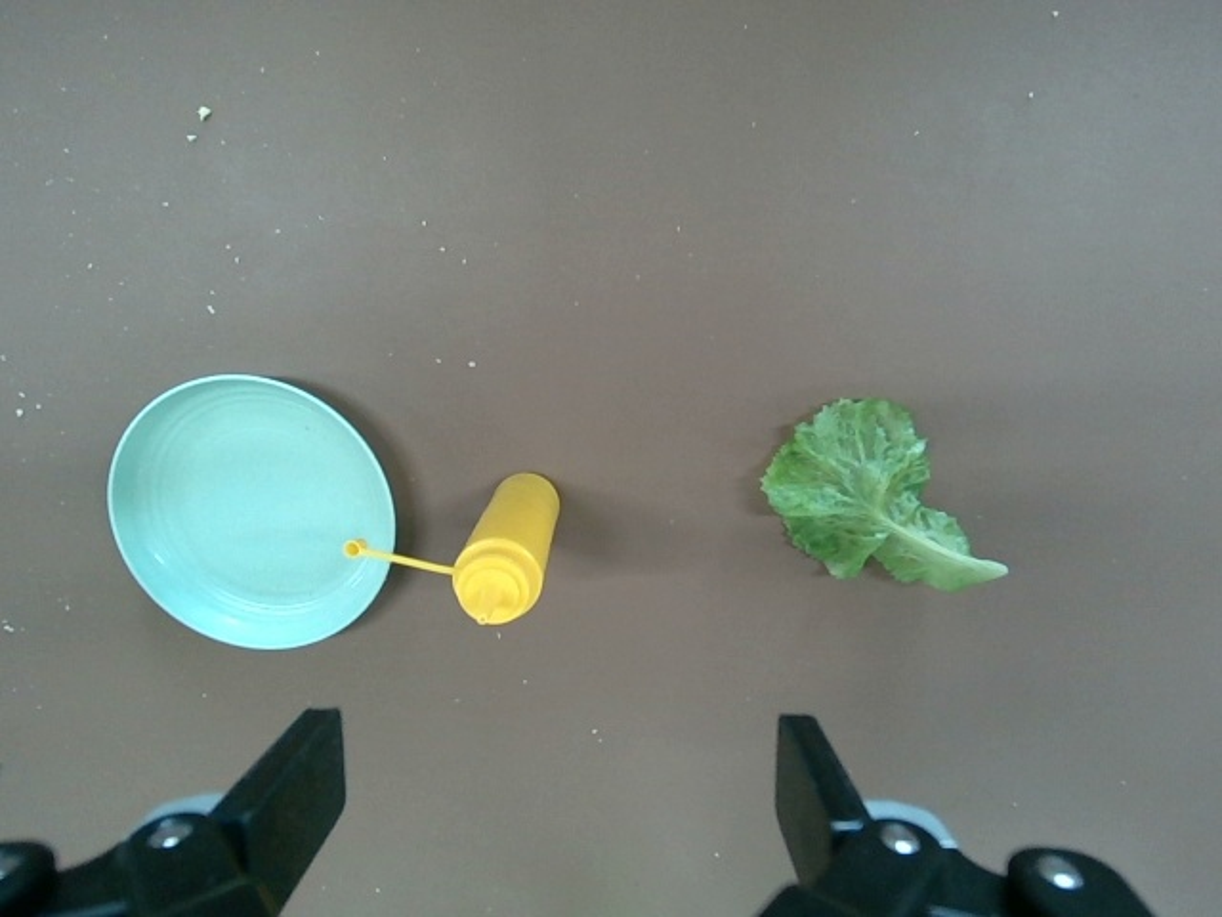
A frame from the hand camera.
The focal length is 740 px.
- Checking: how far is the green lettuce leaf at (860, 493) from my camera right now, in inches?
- Approx. 20in.
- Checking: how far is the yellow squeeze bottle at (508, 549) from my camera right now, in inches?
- Approx. 15in.
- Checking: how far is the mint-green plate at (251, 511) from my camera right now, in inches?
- Approx. 21in.
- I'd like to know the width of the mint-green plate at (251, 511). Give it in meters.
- Approx. 0.20m.
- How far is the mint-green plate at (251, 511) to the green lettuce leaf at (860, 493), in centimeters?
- Approx. 43cm.
